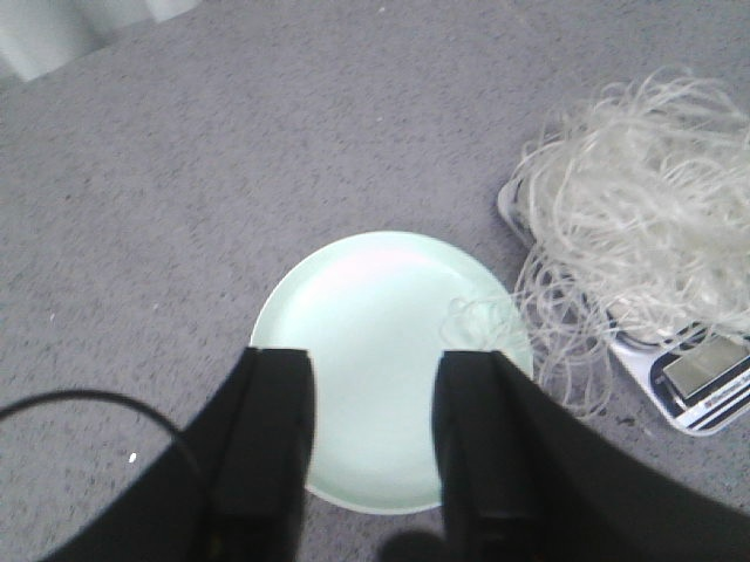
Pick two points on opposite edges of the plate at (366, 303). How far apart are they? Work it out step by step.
Physical size ≈ 18.0 cm
Opposite edges: (320, 496), (404, 232)
Size in the image = √((404 − 320)² + (496 − 232)²) = 277 px
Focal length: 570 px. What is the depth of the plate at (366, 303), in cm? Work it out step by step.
Depth = focal length × physical size / size in the image = 570 × 18.0 / 277 = 37.0 cm
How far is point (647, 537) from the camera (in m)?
0.063
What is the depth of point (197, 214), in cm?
44.7
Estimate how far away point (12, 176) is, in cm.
47.0
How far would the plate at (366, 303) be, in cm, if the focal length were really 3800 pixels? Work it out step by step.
Depth = focal length × physical size / size in the image = 3800 × 18.0 / 277 = 246.9 cm
